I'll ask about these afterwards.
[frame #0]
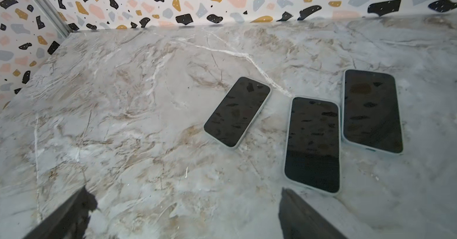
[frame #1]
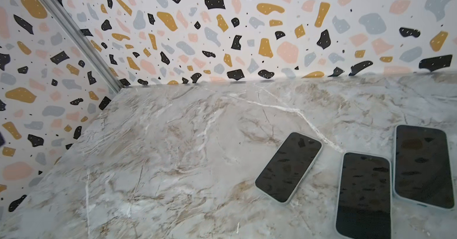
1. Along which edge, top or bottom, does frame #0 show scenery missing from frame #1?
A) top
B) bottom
B
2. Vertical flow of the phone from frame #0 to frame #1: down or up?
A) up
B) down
B
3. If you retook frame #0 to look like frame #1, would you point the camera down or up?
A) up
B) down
A
